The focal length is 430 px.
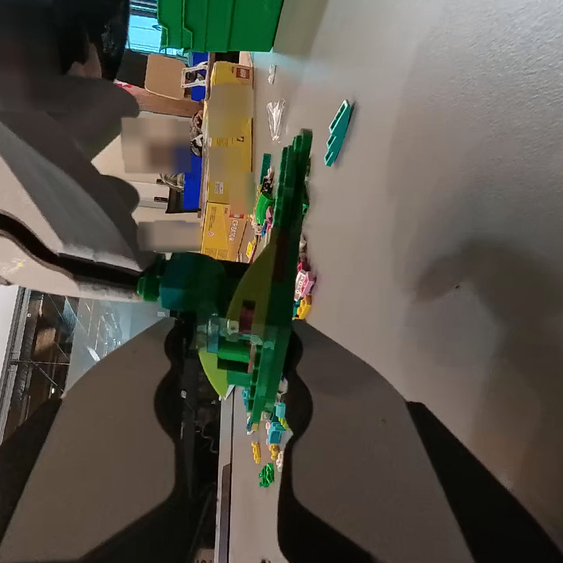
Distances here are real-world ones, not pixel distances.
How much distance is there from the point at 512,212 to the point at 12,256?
138 millimetres

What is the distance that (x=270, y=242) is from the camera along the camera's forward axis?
0.410 ft

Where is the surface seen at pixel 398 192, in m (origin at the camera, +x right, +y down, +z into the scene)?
(0.044, -0.032, 0.183)

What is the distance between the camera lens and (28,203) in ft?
0.34

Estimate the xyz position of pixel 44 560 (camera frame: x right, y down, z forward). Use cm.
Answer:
(-3.4, 4.0, 5.2)

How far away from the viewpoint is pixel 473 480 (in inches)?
2.96

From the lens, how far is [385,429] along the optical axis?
8.5cm

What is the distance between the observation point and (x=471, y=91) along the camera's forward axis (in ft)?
0.48

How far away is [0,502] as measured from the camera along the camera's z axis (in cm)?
6.0

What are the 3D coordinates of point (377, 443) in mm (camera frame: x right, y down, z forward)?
(18, 32, 82)

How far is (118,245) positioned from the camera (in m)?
0.11

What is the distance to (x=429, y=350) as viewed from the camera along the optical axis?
14.3 cm

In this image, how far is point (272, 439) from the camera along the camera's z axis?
0.31 metres
